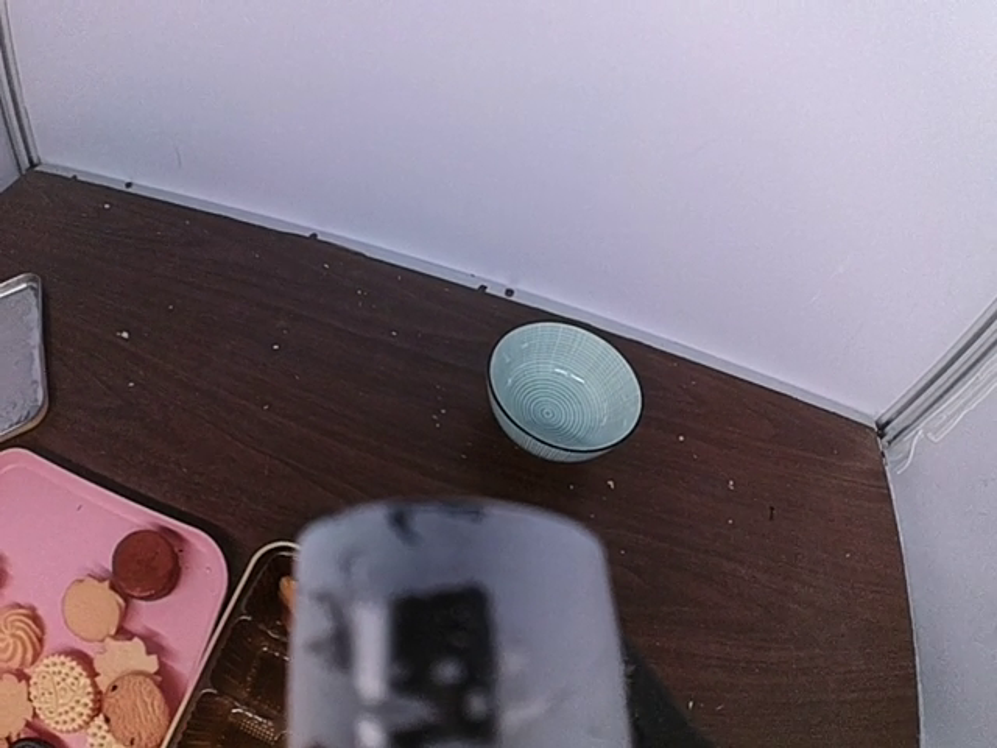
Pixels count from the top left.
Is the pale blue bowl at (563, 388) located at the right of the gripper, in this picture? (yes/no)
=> yes
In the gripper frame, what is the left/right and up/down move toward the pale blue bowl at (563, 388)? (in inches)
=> right 1.6 inches, down 3.4 inches
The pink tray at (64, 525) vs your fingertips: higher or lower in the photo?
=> higher
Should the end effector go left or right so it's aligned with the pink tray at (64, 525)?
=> left
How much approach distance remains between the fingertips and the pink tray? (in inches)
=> 5.0 inches
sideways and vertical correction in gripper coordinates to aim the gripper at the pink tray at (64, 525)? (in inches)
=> left 11.5 inches, down 4.3 inches
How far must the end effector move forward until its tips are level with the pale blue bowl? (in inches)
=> 11.8 inches
